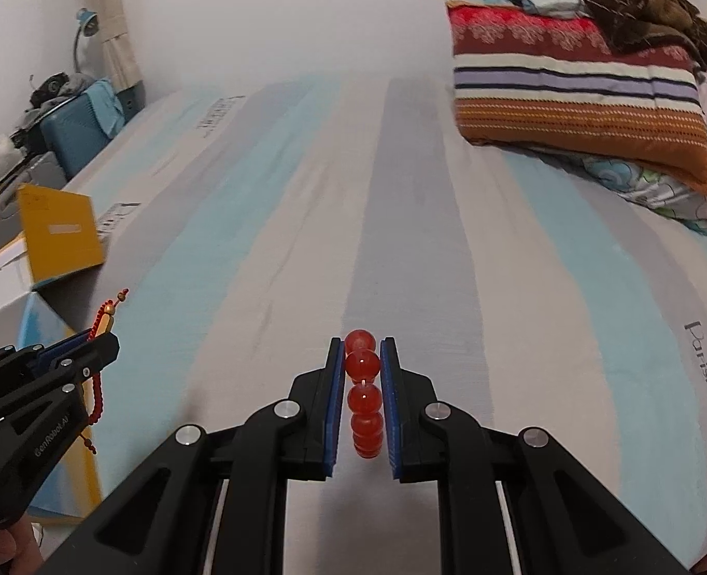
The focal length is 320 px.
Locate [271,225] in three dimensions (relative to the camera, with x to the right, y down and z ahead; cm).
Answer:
(-12.1, -9.0, 45.5)

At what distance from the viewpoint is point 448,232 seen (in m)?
0.43

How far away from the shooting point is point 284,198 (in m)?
0.51

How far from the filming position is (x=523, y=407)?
25.2cm

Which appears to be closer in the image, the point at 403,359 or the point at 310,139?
the point at 403,359

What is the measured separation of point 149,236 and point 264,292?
0.907ft

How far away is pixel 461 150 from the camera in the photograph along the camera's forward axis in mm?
621

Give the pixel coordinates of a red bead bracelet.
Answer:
(364,394)

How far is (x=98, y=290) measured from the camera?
374 mm

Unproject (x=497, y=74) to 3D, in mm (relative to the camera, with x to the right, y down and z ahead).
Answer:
(314, -463, 533)

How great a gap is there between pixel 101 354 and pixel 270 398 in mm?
164

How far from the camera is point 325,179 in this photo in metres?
0.54

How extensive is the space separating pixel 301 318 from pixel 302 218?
18.8 centimetres

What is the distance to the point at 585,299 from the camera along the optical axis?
0.32m

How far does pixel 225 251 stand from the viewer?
1.375 ft

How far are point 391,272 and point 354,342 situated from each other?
0.26 metres

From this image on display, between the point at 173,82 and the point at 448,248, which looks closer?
the point at 448,248

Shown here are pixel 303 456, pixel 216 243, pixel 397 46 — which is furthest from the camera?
pixel 397 46
